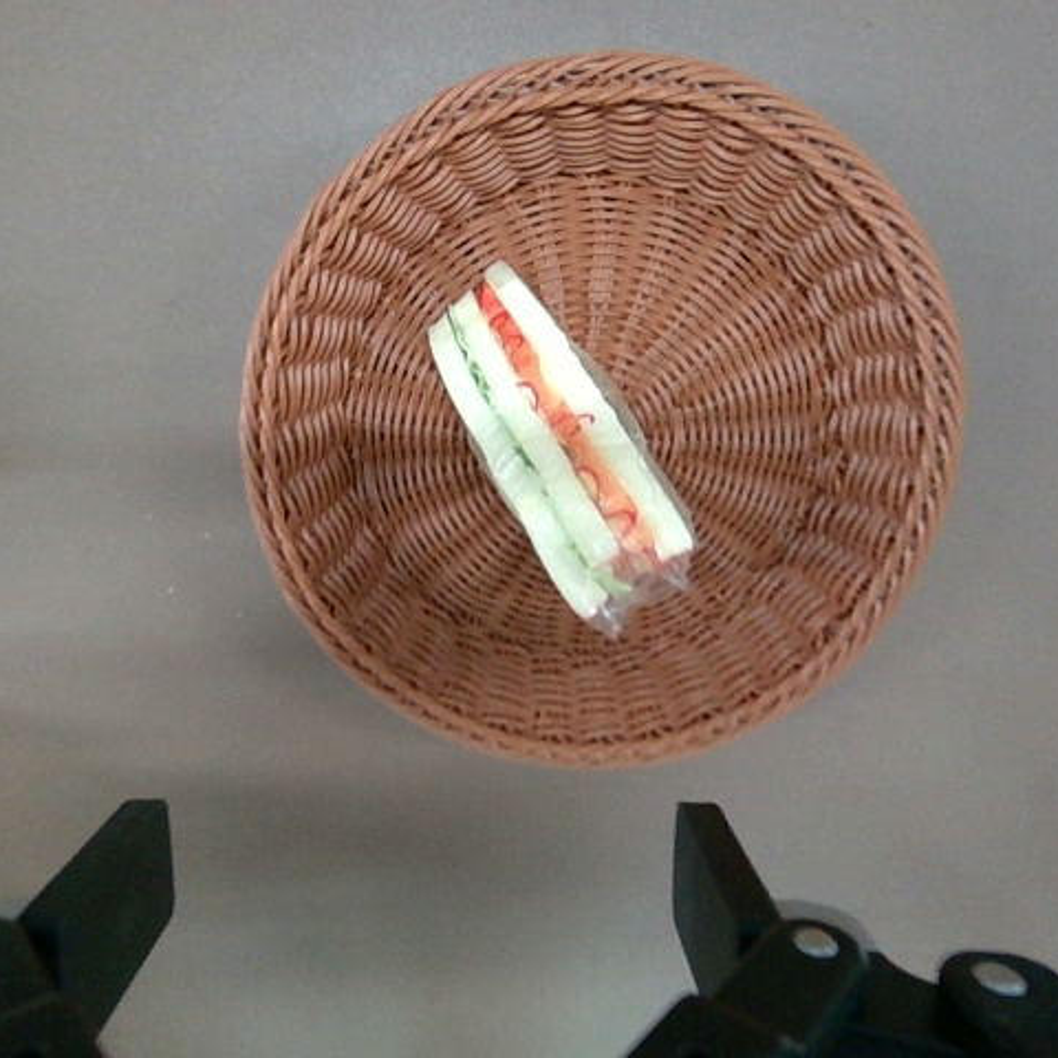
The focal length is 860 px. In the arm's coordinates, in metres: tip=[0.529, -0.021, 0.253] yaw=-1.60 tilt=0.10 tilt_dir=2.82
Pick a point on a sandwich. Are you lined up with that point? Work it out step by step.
Sandwich: pixel (558, 450)
Spot straight below the gripper: (479, 517)
Error right in the picture ≈ 0.033 m
Error up in the picture ≈ 0.044 m
Picture right, in the arm's axes = (cos(yaw), sin(yaw)) = (cos(-1.60), sin(-1.60)) = (-0.029, -1.000)
Picture up, in the arm's axes = (-sin(yaw), cos(yaw)) = (1.000, -0.029)
Move = error right × picture right + error up × picture up = 0.033 × (-0.029, -1.000) + 0.044 × (1.000, -0.029) = (0.043, -0.034) m
New position = tip + move = (0.529, -0.021) + (0.043, -0.034) = (0.572, -0.055) m
Distance to move = √(0.043² + (-0.034)²) = 0.055 m
Lined up (within 0.02 m)? 0.055 ≥ 0.02, so no
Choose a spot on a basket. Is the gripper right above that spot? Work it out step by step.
Basket: pixel (355, 552)
Spot straight below the gripper: (479, 517)
Error right in the picture ≈ -0.057 m
Error up in the picture ≈ -0.015 m
Picture right, in the arm's axes = (cos(yaw), sin(yaw)) = (cos(-1.60), sin(-1.60)) = (-0.029, -1.000)
Picture up, in the arm's axes = (-sin(yaw), cos(yaw)) = (1.000, -0.029)
Move = error right × picture right + error up × picture up = -0.057 × (-0.029, -1.000) + (-0.015) × (1.000, -0.029) = (-0.013, 0.057) m
New position = tip + move = (0.529, -0.021) + (-0.013, 0.057) = (0.516, 0.036) m
Distance to move = √((-0.013)² + 0.057²) = 0.058 m
Lined up (within 0.02 m)? 0.058 ≥ 0.02, so no
